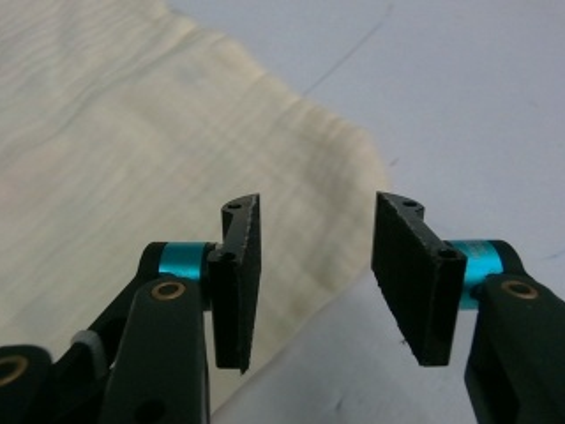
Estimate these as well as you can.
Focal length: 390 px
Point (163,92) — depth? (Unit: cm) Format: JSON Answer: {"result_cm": 18.5}
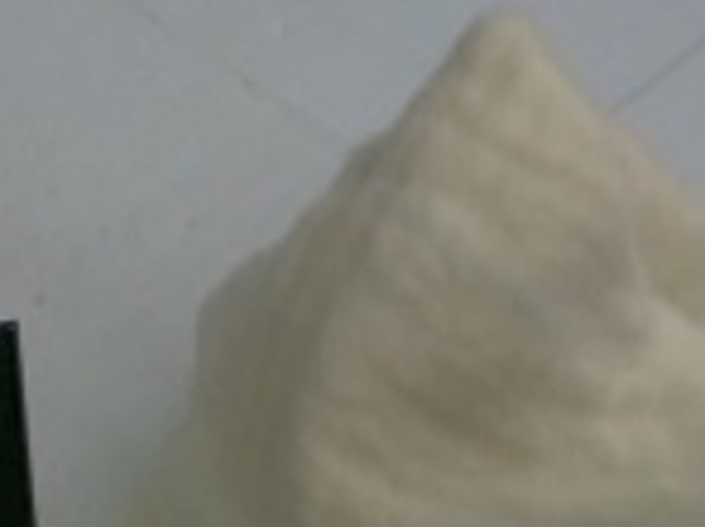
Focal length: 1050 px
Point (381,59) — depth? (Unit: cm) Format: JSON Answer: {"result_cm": 27.3}
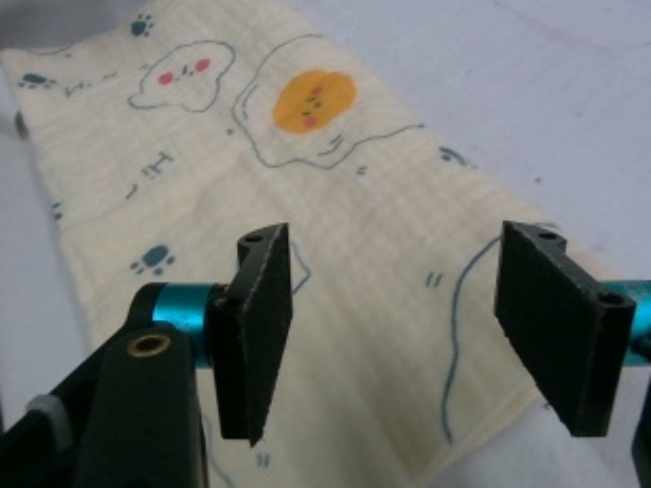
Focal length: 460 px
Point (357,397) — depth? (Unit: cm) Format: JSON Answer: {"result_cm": 13.3}
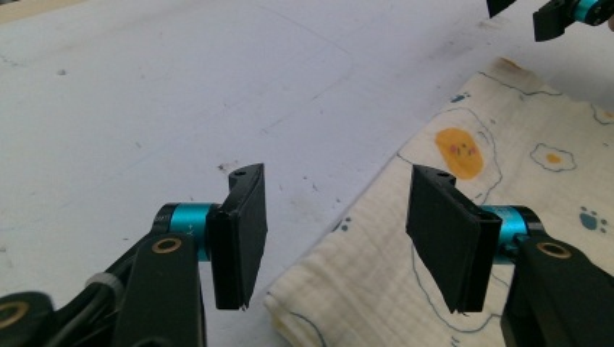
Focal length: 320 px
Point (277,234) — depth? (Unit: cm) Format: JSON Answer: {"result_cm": 17.4}
